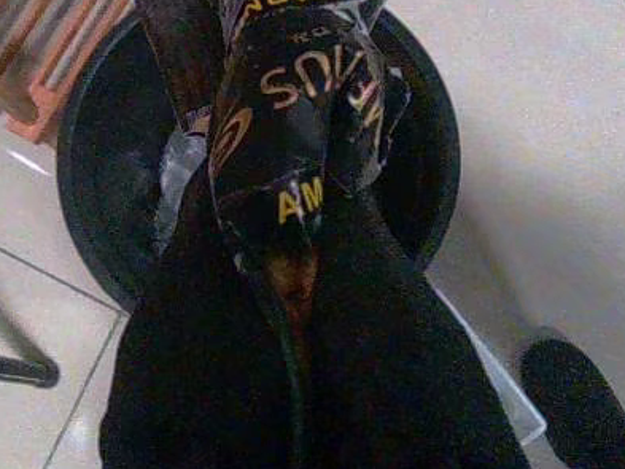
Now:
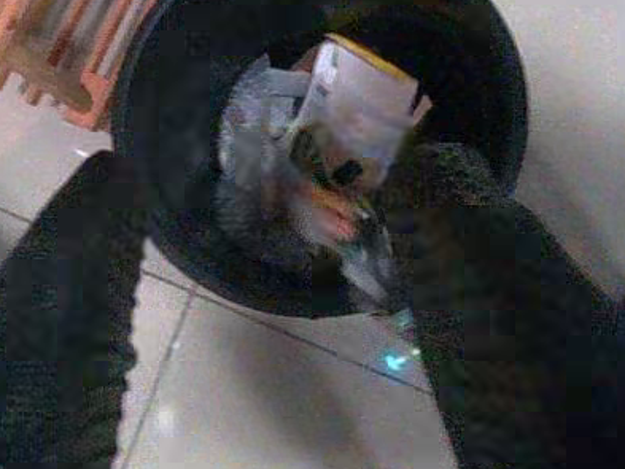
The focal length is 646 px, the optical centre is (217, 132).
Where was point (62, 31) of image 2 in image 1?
[13, 38]
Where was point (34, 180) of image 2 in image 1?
out of view
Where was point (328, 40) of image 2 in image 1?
hidden
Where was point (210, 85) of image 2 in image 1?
[158, 110]
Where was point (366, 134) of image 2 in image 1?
hidden
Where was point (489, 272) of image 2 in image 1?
on the gripper
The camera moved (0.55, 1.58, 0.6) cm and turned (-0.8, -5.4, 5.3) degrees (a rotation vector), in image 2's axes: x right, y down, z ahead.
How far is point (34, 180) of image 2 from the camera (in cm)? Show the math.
Match in image 1: out of view, so can't triangulate
Depth by eye ≈ 69.7 cm
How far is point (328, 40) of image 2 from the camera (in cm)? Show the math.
Match in image 1: hidden, so can't triangulate
Depth by eye ≈ 53.5 cm
